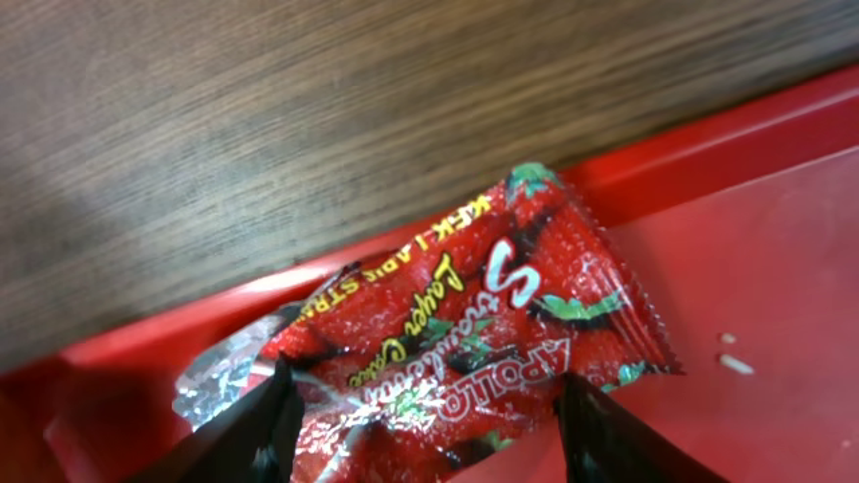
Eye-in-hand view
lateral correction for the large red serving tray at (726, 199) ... right
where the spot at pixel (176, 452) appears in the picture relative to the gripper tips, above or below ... below
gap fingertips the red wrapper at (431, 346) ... 19 millimetres
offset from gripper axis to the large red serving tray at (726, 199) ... 63 millimetres right; 41 millimetres up
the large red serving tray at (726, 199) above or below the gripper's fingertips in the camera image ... above
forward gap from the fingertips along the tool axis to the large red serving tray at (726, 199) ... 14 millimetres
